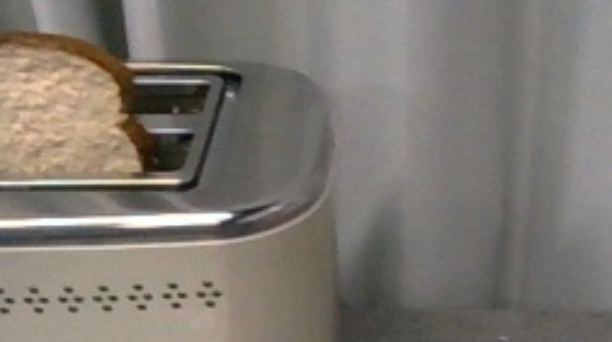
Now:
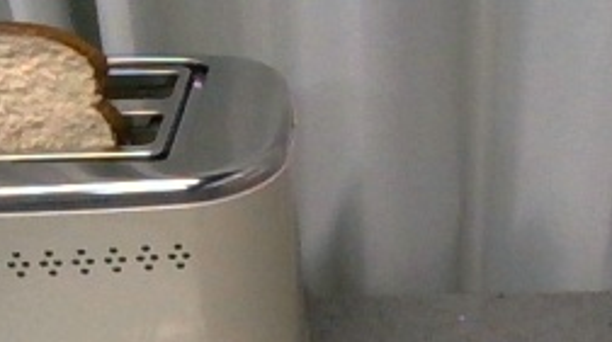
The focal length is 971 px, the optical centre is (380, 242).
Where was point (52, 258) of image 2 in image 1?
[72, 294]
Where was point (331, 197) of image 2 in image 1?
[368, 205]
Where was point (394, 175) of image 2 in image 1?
[435, 185]
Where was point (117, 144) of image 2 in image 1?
[144, 167]
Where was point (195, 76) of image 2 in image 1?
[227, 86]
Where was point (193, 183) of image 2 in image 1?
[225, 217]
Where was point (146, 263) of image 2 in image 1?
[174, 301]
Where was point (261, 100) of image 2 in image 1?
[298, 117]
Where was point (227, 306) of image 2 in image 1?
out of view
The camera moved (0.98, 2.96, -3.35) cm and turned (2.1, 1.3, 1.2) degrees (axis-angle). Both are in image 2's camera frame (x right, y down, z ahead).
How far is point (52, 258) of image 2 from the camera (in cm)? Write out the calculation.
In image 1: (72, 294)
Lens distortion: small
Without the rotation = (72, 294) rotated by (-2.1, -1.3, -1.2) degrees = (48, 337)
Shift in y = 337 - 258 = 79 px
Pixels from centre = 337 - 242 = 95 px
Depth = (focal length · move down - pixels from centre · move ahead) / shift = (971 · 2.96 - 95 · (-3.35)) / 79 = (2874.16 - (-318.25)) / 79 = 3192.41 / 79 = 40.4 cm
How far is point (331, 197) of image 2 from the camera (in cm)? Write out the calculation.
In image 1: (368, 205)
Lens distortion: small
Without the rotation = (368, 205) rotated by (-2.1, -1.3, -1.2) degrees = (346, 241)
Shift in y = 241 - 197 = 44 px
Pixels from centre = 241 - 242 = -1 px
Depth = (focal length · move down - pixels from centre · move ahead) / shift = (971 · 2.96 - (-1) · (-3.35)) / 44 = (2874.16 - 3.35) / 44 = 2870.81 / 44 = 65.2 cm
